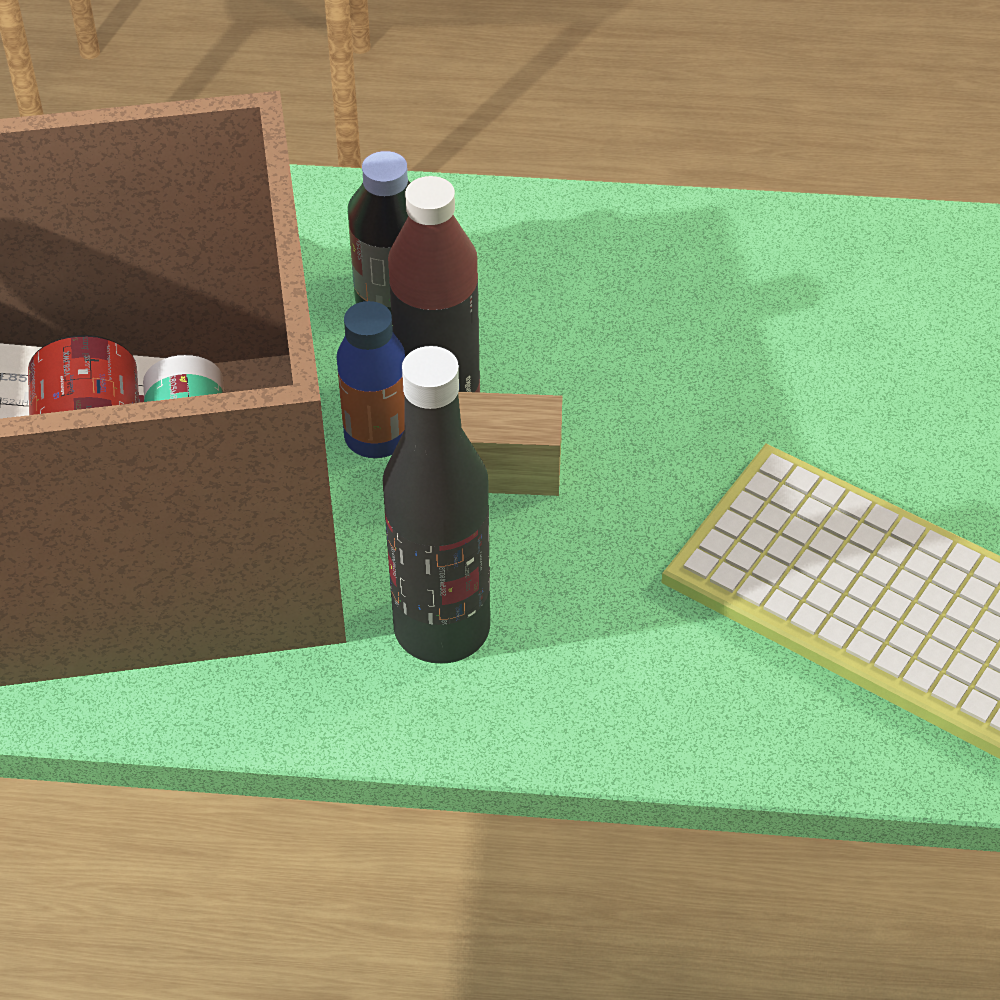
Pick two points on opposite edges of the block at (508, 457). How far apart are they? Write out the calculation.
True size ≈ 6.4 cm
Endpoints: (507, 493), (510, 394)
Apparent size = √((510 - 507)² + (493 - 394)²) = 99 px
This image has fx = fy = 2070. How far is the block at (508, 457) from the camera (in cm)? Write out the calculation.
Depth = focal length · true size / apparent size = 2070 · 6.4 / 99 = 133.8 cm
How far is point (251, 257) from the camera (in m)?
1.352
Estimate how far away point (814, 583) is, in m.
1.283
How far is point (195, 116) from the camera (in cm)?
125.7
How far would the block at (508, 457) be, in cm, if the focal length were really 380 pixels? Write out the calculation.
Depth = focal length · true size / apparent size = 380 · 6.4 / 99 = 24.6 cm
